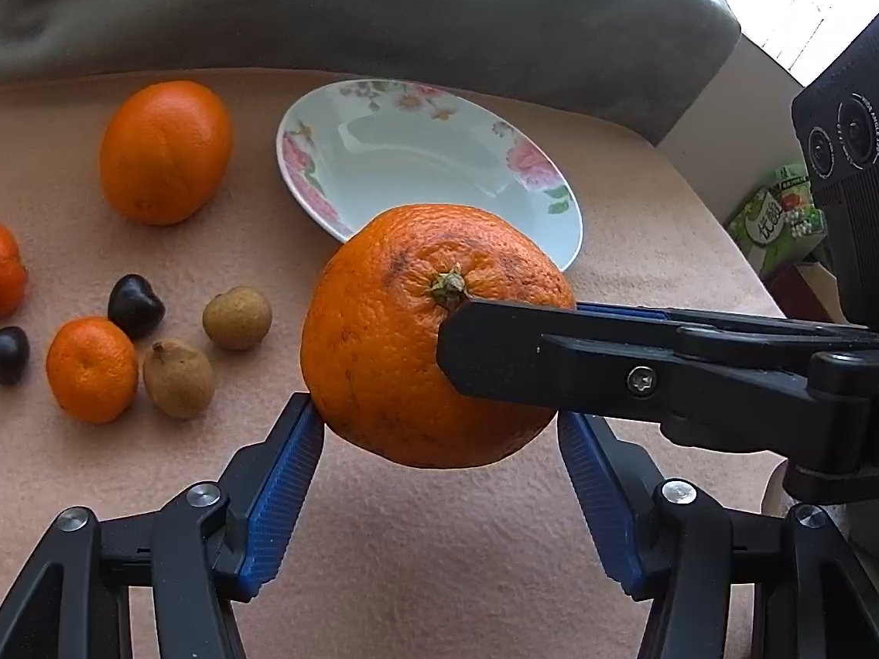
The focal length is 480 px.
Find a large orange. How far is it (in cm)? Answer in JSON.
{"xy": [383, 298], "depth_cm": 10.0}
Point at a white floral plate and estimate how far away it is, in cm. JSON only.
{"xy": [362, 148], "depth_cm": 27.7}
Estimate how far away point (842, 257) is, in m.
0.12
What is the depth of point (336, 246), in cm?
23.5
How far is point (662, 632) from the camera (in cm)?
4.3
